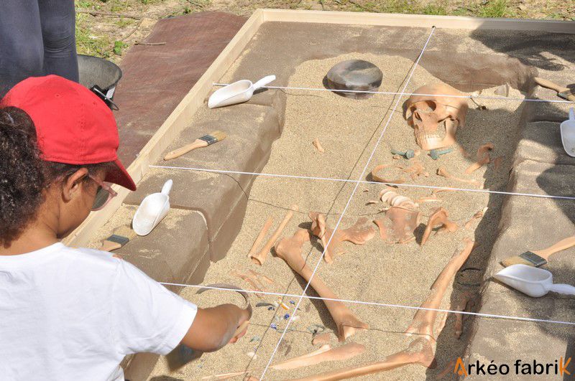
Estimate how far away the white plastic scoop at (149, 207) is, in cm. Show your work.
Edge pixels: (172, 183), (132, 228)
Real size ≈ 26.4 cm
Size in pixels = √((172 - 132)² + (228 - 183)²) = 60 px
Focal length ≈ 660 px
Distance from the camera = focal length × real size / size in pixels = 660 × 26.4 / 60 = 290.4 cm
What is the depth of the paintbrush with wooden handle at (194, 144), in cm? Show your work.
Edge pixels: (163, 159), (223, 133)
Real size ≈ 33.9 cm
Size in pixels = √((223 - 163)² + (159 - 133)²) = 65 px
Distance from the camera = focal length × real size / size in pixels = 660 × 33.9 / 65 = 344.2 cm
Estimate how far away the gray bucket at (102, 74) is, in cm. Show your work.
Edge pixels: (77, 57), (122, 76)
Real size ≈ 30.2 cm
Size in pixels = √((122 - 77)² + (76 - 57)²) = 49 px
Distance from the camera = focal length × real size / size in pixels = 660 × 30.2 / 49 = 406.8 cm
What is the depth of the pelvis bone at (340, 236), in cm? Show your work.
Edge pixels: (310, 231), (375, 231)
Real size ≈ 31.0 cm
Size in pixels = 375 - 310 = 65 px
Distance from the camera = focal length × real size / size in pixels = 660 × 31.0 / 65 = 314.8 cm
